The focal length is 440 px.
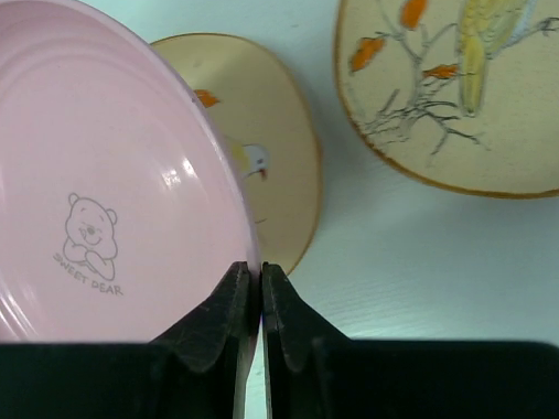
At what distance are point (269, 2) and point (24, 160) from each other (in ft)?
0.681

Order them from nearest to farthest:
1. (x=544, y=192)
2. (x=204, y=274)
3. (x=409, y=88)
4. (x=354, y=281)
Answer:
(x=204, y=274), (x=544, y=192), (x=409, y=88), (x=354, y=281)

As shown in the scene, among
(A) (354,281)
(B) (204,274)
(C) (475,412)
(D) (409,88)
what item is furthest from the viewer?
(A) (354,281)

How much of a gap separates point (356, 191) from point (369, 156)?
26 millimetres

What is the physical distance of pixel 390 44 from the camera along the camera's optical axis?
277 millimetres

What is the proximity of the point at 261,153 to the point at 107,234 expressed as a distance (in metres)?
0.136

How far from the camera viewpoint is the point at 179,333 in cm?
8.4

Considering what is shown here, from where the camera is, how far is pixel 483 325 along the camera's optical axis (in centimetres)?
29.1

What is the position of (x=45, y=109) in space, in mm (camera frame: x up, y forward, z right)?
(43, 183, -102)

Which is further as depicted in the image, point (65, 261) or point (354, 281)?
point (354, 281)

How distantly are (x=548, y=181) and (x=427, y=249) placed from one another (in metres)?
0.082

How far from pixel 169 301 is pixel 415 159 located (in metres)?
0.170

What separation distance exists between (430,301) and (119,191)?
0.220 meters

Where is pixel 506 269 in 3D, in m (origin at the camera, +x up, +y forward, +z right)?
(-0.039, 0.285, 0.146)

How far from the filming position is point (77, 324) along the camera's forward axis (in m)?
0.213

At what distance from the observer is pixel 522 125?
0.260 metres

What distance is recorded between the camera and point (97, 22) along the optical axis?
144 millimetres

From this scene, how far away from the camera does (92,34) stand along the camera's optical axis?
0.153m

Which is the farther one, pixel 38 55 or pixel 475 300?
pixel 475 300

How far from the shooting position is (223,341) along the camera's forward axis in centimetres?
8.1

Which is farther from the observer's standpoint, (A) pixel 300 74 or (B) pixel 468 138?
(A) pixel 300 74

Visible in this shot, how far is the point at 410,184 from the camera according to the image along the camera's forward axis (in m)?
0.298

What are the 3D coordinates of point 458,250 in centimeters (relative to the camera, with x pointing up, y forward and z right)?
(-2.7, 29.3, 11.8)
